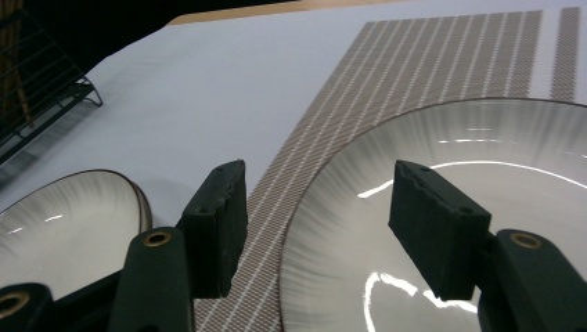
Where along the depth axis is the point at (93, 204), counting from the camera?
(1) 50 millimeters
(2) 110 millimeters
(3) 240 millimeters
3
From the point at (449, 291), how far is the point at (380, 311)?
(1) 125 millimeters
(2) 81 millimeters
2
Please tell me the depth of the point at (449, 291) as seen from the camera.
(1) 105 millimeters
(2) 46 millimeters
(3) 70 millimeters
3
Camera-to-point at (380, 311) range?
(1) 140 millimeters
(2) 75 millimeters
1
